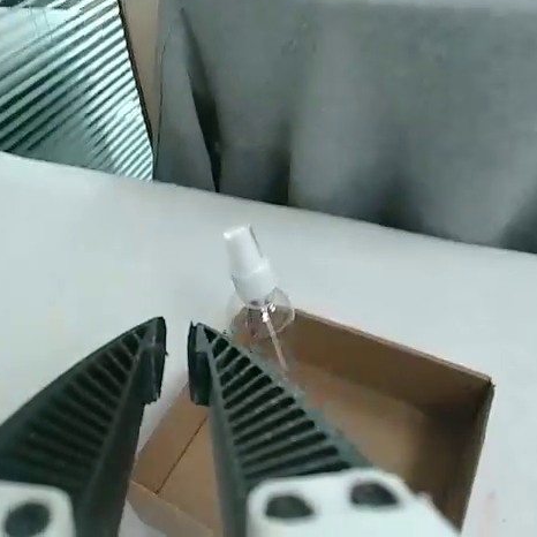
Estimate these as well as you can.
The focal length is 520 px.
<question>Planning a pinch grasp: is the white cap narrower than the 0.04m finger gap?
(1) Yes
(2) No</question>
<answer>1</answer>
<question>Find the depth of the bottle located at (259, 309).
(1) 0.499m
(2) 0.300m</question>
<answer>2</answer>
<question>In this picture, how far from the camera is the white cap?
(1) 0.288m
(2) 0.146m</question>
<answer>1</answer>
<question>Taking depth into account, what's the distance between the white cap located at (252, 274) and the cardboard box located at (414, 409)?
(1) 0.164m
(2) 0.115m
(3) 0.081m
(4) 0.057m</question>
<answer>1</answer>
